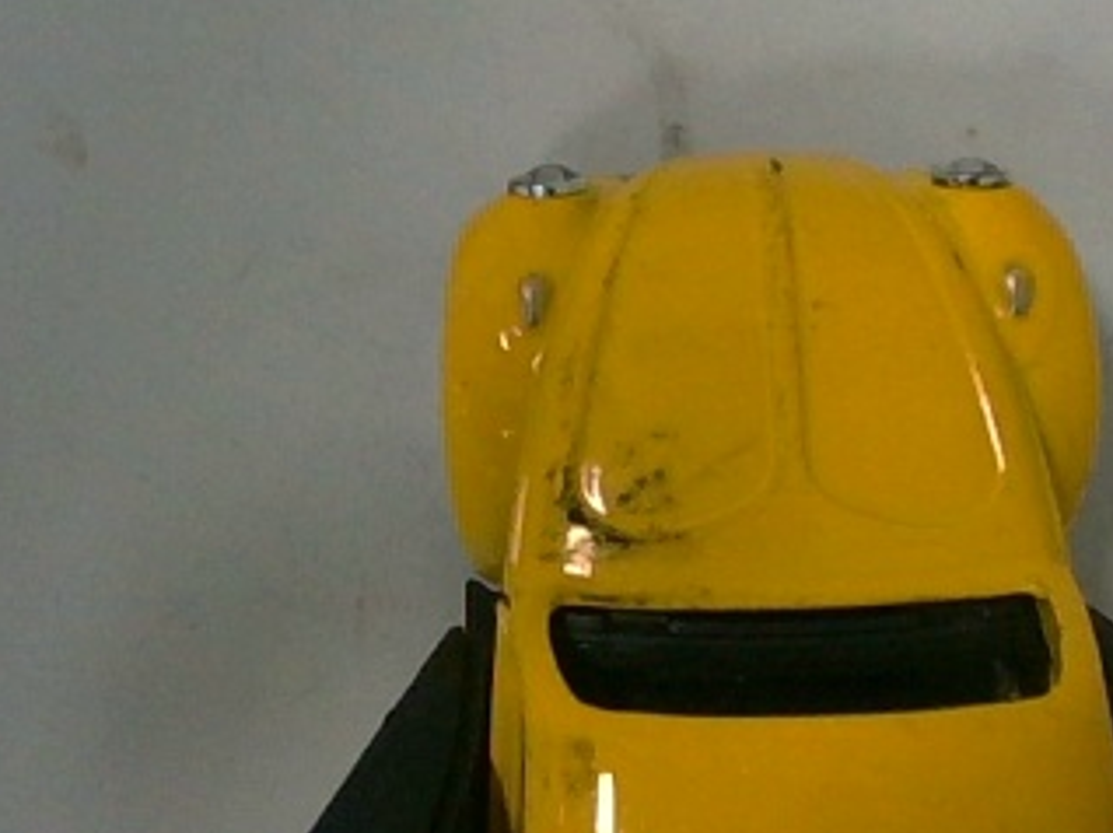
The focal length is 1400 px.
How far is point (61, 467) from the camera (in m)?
0.117
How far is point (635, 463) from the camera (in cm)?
8.8
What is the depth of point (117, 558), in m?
0.116
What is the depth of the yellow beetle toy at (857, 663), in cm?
8.3
